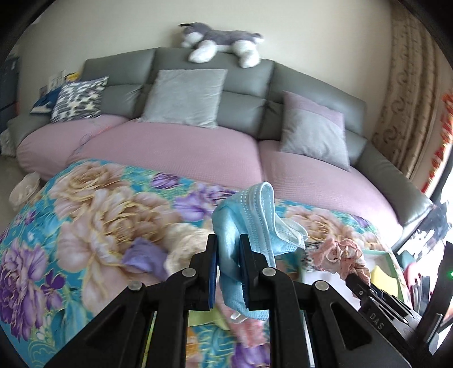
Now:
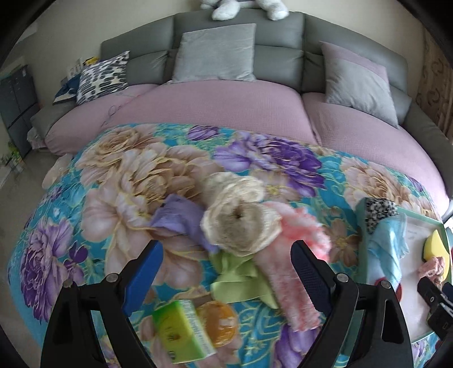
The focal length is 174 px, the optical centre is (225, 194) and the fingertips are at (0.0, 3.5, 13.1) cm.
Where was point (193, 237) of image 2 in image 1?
[158, 275]
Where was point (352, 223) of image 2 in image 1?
[291, 263]
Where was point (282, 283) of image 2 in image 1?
[230, 310]
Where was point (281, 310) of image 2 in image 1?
[232, 331]
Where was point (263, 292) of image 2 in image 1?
[216, 318]
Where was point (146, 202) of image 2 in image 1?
[116, 242]
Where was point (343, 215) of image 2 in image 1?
[284, 256]
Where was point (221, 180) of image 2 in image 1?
[180, 231]
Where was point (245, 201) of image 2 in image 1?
[199, 249]
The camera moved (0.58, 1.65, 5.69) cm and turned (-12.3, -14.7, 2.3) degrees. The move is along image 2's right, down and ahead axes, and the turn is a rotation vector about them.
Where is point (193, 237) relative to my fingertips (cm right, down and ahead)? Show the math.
Match in image 1: (158, 275)
Lens distortion: too large to triangulate
Depth ≈ 19.5 cm
Right of the camera ≈ -3.7 cm
Down from the camera ≈ 5.0 cm
Offset = (right, down, depth) - fingertips = (-3.7, 5.0, 19.5) - (0.0, 3.5, 13.1) = (-3.7, 1.5, 6.4) cm
Between the fingers? no
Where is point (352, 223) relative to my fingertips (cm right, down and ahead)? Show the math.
Match in image 1: (291, 263)
Lens distortion: too large to triangulate
Depth ≈ 21.6 cm
Right of the camera ≈ 19.6 cm
Down from the camera ≈ 4.4 cm
Offset = (right, down, depth) - fingertips = (19.6, 4.4, 21.6) - (0.0, 3.5, 13.1) = (19.6, 0.9, 8.5) cm
Between the fingers? no
